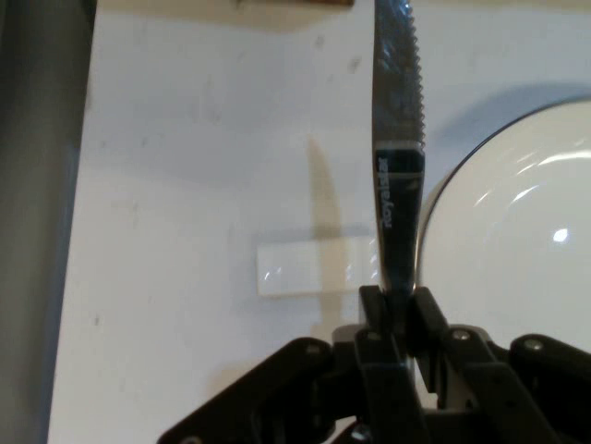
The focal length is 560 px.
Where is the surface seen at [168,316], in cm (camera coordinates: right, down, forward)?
(-8.1, 6.1, 35.8)

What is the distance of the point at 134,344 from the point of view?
0.360 metres

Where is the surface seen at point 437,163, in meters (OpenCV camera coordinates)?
(0.085, -0.035, 0.337)

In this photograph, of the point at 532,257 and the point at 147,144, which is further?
the point at 147,144

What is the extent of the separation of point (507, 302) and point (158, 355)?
21.4cm

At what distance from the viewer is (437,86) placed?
34.3 cm

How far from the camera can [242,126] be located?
0.364 m

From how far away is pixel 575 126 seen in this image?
12.57 inches

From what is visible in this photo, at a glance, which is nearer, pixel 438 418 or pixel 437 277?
pixel 438 418

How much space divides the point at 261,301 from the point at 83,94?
0.192 meters

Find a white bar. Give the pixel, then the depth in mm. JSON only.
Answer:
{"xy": [309, 268], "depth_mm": 338}

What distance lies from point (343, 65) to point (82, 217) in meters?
0.200

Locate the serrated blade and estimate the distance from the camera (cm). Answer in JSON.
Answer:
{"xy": [396, 103], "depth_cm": 16.2}

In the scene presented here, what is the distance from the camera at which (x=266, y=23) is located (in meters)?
0.370

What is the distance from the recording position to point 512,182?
0.323 meters

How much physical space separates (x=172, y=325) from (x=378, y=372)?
10.33 inches

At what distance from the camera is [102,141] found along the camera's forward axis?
382 mm

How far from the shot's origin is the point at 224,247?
0.356 meters

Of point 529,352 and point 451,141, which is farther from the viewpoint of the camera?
point 451,141
